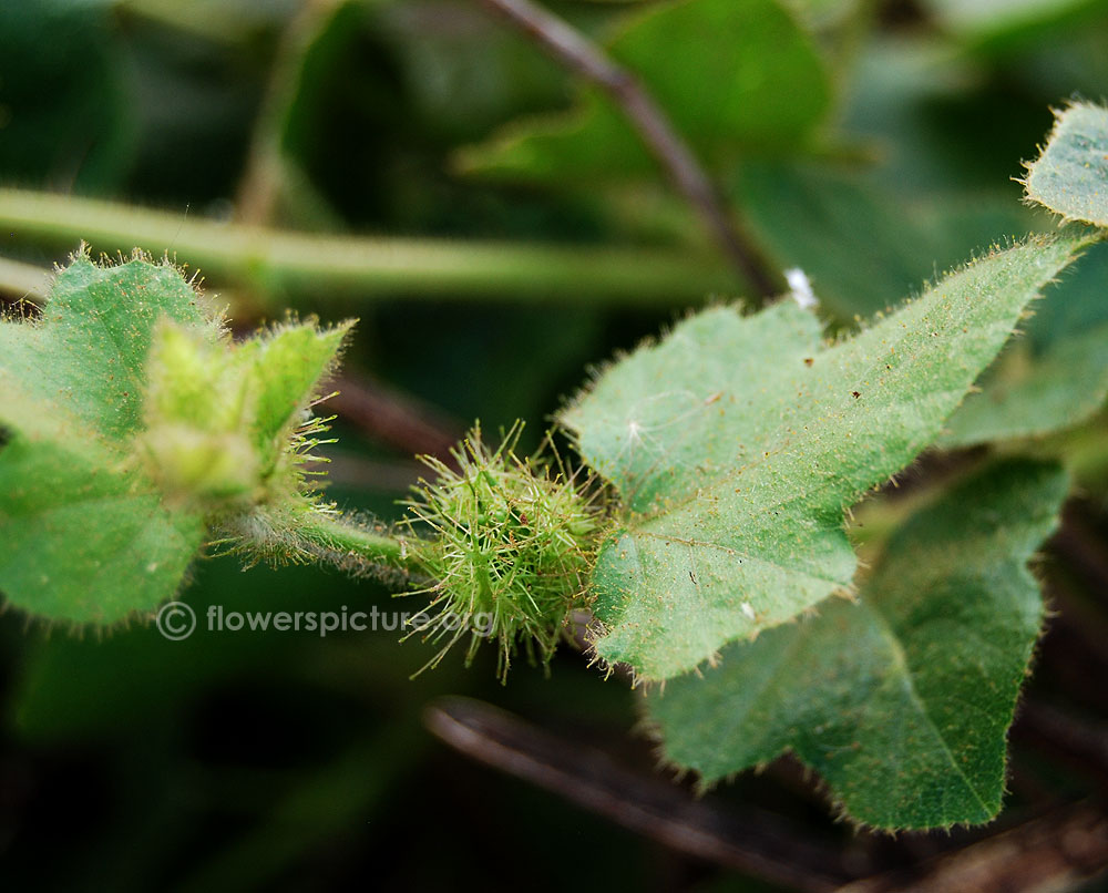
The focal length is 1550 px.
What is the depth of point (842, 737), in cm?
18.1
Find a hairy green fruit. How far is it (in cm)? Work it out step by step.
Pixel: (503, 548)
Edges: (479, 429), (505, 673)
Span in pixels = sqrt((505 - 479)**2 + (673 - 429)**2) = 245 px
True span ~ 2.5 cm
Distance = focal length * true span / span in pixels = 1550 * 2.5 / 245 = 15.8 cm
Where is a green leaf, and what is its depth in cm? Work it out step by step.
Pixel: (771, 450)
Edges: (594, 609), (1073, 233)
Span in pixels = sqrt((1073 - 594)**2 + (609 - 233)**2) = 609 px
True span ~ 6.1 cm
Distance = focal length * true span / span in pixels = 1550 * 6.1 / 609 = 15.5 cm
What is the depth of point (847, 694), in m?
0.183
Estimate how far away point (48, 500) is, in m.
0.149
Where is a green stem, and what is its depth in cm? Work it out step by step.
Pixel: (354, 542)
Edges: (297, 524), (410, 560)
Span in pixels = sqrt((410 - 297)**2 + (560 - 524)**2) = 119 px
True span ~ 1.2 cm
Distance = focal length * true span / span in pixels = 1550 * 1.2 / 119 = 15.6 cm
